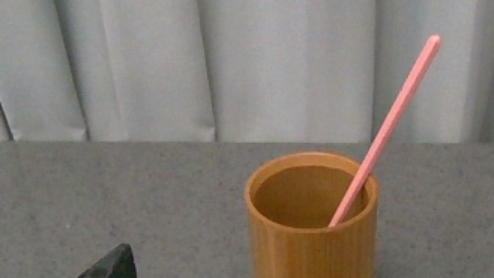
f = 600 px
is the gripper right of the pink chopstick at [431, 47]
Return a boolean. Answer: False
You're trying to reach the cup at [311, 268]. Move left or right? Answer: Left
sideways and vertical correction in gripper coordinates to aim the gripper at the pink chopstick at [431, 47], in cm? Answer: 5.8 cm to the right; 6.9 cm down
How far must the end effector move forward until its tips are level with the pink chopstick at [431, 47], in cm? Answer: 25.8 cm
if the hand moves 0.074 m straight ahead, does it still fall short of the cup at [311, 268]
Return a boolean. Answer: True
